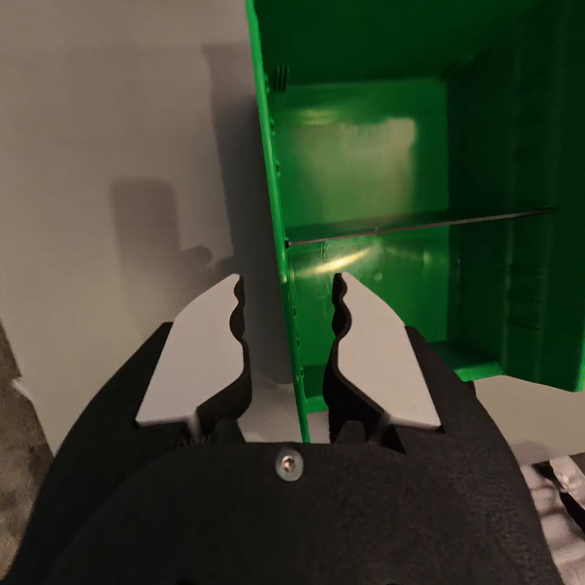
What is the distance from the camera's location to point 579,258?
171mm

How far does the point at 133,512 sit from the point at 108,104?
0.894 ft

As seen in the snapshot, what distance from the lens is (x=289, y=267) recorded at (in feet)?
0.785

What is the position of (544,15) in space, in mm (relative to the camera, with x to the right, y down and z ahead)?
(171, -188, 167)

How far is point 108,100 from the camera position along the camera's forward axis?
0.197m

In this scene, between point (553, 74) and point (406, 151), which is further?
point (406, 151)

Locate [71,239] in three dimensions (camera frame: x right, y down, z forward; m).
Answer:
(-0.190, -0.045, 0.210)

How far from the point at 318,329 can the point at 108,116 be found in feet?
0.850

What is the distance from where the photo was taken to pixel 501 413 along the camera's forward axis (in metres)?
0.309

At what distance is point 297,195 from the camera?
9.02 inches

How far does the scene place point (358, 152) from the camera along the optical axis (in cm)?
23.0

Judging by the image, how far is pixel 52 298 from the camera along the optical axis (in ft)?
0.710

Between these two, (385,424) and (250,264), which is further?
(250,264)

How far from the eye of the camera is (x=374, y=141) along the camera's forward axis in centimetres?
23.0

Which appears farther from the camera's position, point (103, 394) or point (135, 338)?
point (135, 338)

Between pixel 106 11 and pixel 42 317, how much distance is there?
0.252 meters

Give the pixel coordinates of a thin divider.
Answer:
(411, 227)

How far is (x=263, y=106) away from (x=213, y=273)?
14.7 centimetres

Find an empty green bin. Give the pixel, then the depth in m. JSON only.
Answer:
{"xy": [274, 189], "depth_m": 0.129}
